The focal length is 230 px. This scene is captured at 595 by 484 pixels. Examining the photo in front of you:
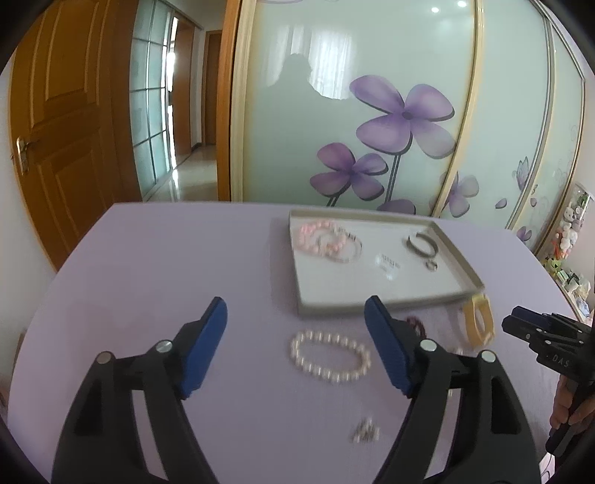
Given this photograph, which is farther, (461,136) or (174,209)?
(461,136)

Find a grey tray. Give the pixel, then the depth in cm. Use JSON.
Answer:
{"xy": [347, 284], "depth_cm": 28.9}

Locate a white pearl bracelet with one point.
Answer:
[330, 357]

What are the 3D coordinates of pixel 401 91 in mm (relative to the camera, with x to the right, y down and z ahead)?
(343, -498, 568)

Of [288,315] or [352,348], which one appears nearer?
[352,348]

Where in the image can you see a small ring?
(431,265)

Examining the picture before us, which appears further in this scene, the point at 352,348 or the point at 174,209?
the point at 174,209

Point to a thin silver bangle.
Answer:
[347, 250]

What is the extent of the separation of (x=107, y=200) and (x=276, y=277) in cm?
147.8

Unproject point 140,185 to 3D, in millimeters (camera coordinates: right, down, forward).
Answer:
(-1413, -515, 1667)

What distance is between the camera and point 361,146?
27.35 inches

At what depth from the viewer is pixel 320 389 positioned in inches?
7.04

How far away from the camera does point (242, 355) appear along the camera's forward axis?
0.20 metres

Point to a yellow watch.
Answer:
(478,324)

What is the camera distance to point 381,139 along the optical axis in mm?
680

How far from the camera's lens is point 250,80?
53.5cm

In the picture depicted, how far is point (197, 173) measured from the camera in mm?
2503

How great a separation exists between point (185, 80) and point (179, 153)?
3.762 ft

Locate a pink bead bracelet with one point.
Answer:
[320,237]

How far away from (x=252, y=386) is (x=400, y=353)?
0.520 ft

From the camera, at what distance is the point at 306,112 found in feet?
2.02

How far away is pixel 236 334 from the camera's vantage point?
21.7cm

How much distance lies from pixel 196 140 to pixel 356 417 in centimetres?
394.1
